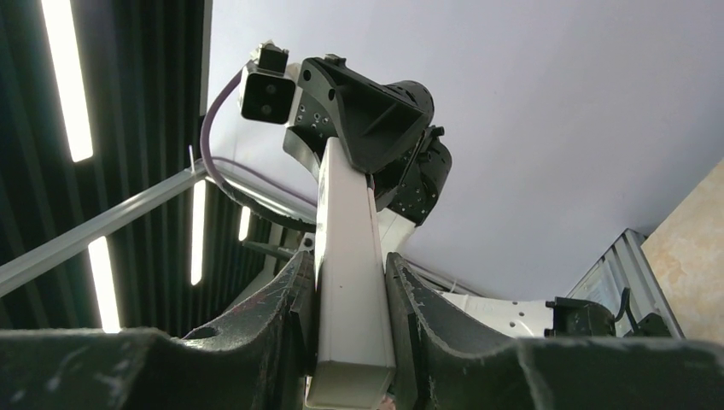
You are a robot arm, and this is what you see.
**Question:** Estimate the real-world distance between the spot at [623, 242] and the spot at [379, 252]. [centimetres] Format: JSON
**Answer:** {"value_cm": 70.2}

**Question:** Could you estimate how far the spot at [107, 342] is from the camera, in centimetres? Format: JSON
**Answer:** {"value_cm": 3.3}

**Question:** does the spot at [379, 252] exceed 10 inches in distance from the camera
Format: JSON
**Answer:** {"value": false}

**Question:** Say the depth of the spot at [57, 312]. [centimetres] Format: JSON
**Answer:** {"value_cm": 231.0}

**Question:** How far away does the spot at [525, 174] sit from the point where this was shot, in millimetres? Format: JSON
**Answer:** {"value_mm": 692}

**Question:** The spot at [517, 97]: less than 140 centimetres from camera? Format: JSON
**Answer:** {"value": true}

